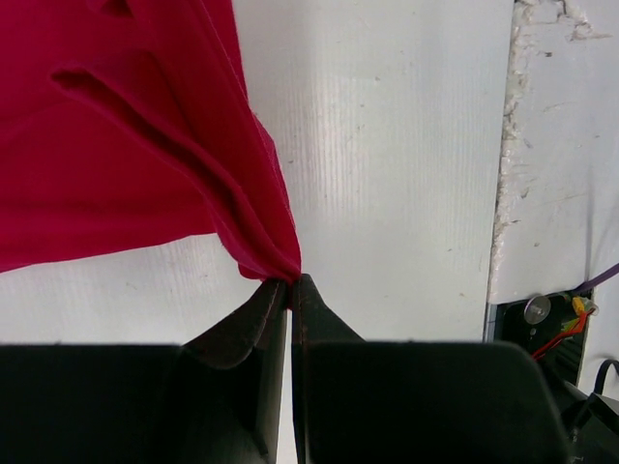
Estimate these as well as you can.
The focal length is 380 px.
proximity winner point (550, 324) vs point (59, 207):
point (59, 207)
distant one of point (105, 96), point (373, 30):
point (373, 30)
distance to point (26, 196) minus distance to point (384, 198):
-2.4 in
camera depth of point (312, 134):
10.3 in
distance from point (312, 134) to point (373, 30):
3.1 in
